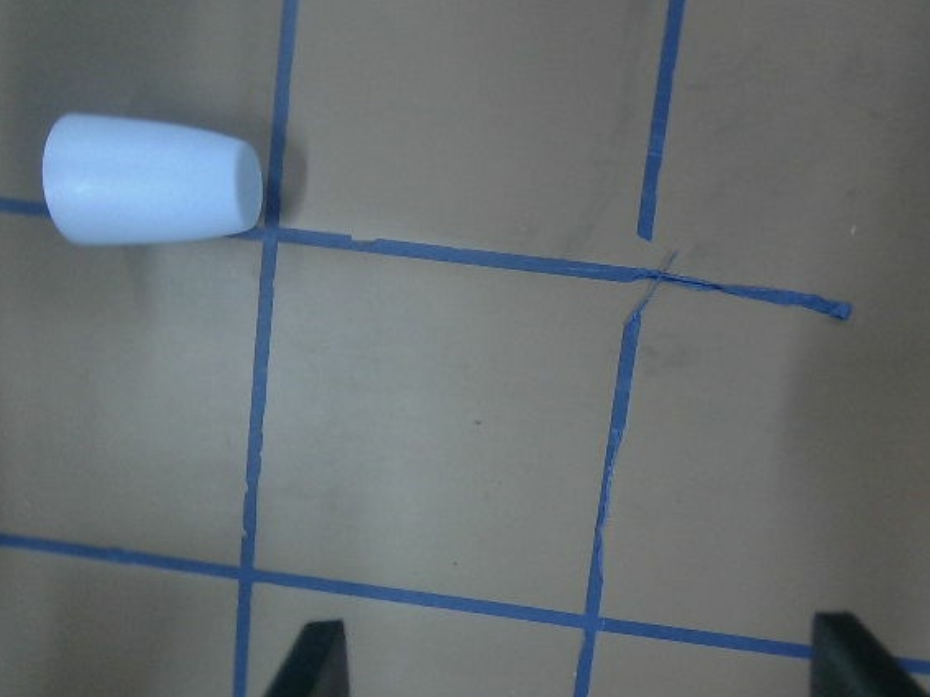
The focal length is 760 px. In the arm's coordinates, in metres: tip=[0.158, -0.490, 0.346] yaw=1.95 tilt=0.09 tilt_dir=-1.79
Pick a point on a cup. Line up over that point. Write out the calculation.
Cup: pixel (125, 180)
Going straight down, the gripper lands at: (575, 409)
Gap right in the image ≈ -0.258 m
Gap up in the image ≈ 0.149 m
Image right, in the arm's axes = (cos(yaw), sin(yaw)) = (cos(1.95), sin(1.95)) = (-0.370, 0.929)
Image up, in the arm's axes = (-sin(yaw), cos(yaw)) = (-0.929, -0.370)
Move = gap right × image right + gap up × image up = -0.258 × (-0.370, 0.929) + 0.149 × (-0.929, -0.370) = (-0.043, -0.295) m
Goal = tip + move = (0.158, -0.490) + (-0.043, -0.295) = (0.115, -0.785) m
Distance to move = √((-0.043)² + (-0.295)²) = 0.298 m
Lined up before the move (within 0.02 m)? 0.298 ≥ 0.02, so no
